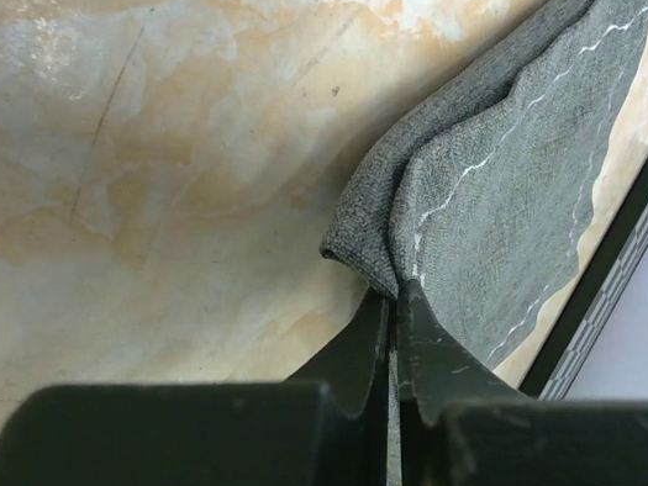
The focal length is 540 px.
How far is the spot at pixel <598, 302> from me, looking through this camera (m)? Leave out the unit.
0.536

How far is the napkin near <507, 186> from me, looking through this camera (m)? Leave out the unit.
0.226

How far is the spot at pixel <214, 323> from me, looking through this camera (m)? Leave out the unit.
0.138

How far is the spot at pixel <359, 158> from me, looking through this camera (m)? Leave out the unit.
0.149

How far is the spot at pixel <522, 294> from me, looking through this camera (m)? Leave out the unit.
0.321

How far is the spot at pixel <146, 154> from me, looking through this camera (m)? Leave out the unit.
0.102

